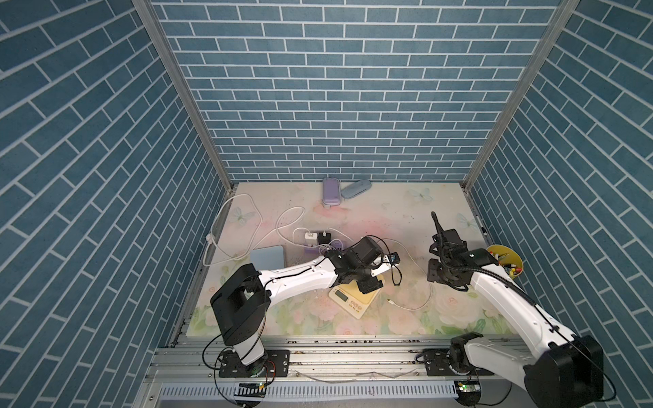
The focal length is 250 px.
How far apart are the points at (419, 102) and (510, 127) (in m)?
0.38
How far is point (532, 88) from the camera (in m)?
0.86
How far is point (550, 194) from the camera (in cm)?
78.9
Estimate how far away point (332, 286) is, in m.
0.60
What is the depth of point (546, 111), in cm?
80.8
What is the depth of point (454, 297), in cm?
88.4
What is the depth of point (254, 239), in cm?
103.3
